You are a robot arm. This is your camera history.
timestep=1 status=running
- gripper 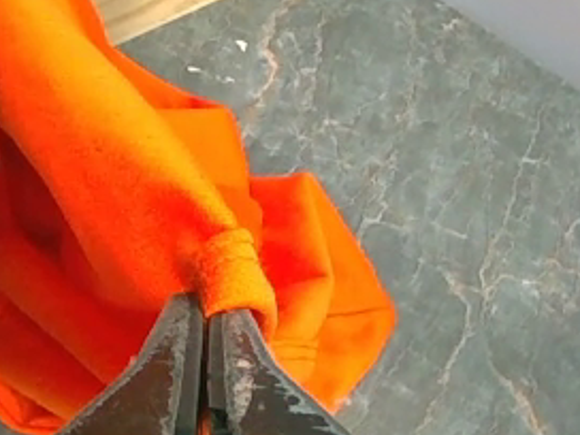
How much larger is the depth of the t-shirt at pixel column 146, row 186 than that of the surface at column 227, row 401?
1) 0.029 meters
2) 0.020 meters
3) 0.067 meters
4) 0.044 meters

3

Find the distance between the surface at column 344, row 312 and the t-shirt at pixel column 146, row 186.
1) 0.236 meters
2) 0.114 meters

1

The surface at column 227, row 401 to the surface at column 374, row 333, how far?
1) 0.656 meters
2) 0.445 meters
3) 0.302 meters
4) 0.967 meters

3

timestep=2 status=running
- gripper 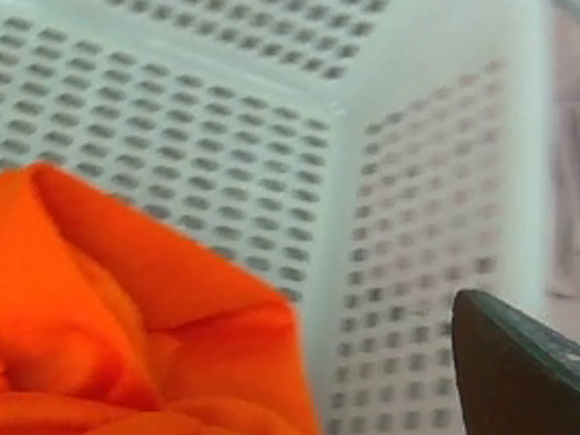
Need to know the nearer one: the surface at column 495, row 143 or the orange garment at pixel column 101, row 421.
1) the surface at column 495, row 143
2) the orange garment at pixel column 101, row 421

2

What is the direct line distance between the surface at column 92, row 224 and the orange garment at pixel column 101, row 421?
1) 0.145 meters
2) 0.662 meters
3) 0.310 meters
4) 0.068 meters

4

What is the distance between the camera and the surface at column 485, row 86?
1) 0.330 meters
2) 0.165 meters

1

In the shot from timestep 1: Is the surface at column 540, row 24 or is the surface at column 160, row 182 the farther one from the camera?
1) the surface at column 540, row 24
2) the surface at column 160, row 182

1

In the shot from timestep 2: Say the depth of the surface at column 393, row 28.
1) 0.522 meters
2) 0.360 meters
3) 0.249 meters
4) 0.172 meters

2

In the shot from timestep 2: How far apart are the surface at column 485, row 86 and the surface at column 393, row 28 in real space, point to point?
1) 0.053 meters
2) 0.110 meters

1

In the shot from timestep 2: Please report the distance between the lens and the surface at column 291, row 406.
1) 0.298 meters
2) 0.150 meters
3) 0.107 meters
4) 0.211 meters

1

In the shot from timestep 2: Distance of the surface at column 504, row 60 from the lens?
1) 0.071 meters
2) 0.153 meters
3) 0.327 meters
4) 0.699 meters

3

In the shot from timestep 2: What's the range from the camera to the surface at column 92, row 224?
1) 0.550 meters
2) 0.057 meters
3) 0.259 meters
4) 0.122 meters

3

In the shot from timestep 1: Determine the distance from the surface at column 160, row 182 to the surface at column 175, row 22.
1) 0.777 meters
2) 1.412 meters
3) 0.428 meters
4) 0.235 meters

3

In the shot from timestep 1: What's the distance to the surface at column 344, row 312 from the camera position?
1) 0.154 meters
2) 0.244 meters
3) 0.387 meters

3

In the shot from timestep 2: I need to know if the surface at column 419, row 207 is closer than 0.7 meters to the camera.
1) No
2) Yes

2

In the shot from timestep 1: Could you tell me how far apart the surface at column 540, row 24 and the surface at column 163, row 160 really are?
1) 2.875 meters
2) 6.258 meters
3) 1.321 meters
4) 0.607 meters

4

